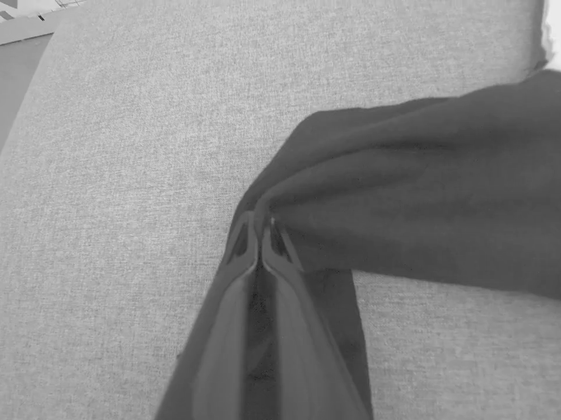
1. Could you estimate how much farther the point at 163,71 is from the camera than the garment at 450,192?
approximately 6cm
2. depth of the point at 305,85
approximately 18cm
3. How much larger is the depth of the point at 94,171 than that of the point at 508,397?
approximately 6cm
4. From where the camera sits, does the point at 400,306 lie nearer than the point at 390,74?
yes
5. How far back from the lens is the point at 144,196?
approximately 17cm
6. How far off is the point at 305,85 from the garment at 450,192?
approximately 10cm
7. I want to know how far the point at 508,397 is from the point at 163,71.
approximately 27cm
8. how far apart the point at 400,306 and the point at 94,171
approximately 20cm
